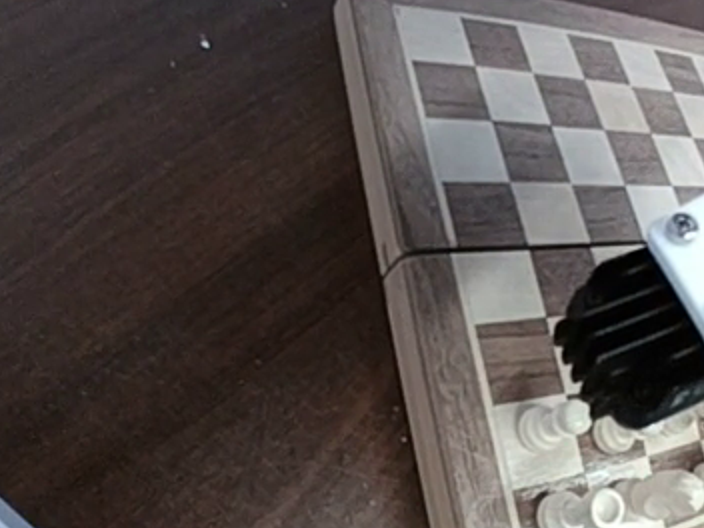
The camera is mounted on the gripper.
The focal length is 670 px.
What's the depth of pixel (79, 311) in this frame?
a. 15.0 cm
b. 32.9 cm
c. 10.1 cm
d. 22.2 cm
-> d
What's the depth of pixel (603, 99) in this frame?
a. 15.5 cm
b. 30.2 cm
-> b
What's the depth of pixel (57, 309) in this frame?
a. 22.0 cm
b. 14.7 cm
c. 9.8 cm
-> a
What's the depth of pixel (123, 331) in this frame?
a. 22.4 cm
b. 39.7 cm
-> a
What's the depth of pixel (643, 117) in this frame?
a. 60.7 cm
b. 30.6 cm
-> b
